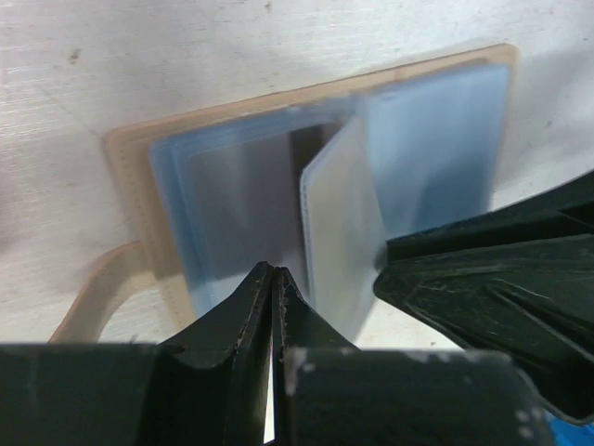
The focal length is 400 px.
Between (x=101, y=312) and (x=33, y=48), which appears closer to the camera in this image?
(x=33, y=48)

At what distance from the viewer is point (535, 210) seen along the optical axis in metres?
0.138

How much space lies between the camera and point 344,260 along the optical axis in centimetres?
13.2

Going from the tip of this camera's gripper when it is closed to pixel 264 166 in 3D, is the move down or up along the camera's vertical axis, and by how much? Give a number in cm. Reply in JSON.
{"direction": "up", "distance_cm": 3.9}

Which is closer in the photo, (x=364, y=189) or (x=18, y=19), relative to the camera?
(x=18, y=19)

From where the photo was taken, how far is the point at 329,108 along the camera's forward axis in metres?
0.142

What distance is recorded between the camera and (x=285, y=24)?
12.1 cm

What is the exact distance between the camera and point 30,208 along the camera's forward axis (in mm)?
118

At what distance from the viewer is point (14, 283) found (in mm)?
129

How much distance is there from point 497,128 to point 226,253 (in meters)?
0.135

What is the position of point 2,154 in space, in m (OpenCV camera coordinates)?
(-0.080, -0.019, 0.106)

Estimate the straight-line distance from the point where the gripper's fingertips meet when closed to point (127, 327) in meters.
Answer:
0.066

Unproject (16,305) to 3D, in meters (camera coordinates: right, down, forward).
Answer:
(-0.096, 0.028, 0.133)

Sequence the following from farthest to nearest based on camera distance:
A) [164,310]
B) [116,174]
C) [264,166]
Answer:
[164,310] > [264,166] > [116,174]

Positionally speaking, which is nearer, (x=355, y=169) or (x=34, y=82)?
(x=34, y=82)

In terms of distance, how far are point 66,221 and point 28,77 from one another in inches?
1.76

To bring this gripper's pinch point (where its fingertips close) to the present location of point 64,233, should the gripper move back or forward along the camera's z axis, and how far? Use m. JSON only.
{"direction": "back", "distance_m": 0.022}

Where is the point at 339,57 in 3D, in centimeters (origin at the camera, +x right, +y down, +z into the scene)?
(1.4, -5.5, 13.5)

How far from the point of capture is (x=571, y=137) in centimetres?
22.4

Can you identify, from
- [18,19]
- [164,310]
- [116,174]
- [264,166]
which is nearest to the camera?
[18,19]

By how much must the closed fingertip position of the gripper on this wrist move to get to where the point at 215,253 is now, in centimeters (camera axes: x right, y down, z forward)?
(-2.3, -0.7, 0.7)

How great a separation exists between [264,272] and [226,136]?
0.047 m

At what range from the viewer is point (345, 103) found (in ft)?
0.473

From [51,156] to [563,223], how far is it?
16.1 centimetres

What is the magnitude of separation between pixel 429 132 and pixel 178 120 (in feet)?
0.332

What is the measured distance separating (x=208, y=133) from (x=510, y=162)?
162 millimetres

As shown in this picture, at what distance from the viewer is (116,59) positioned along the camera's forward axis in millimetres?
106
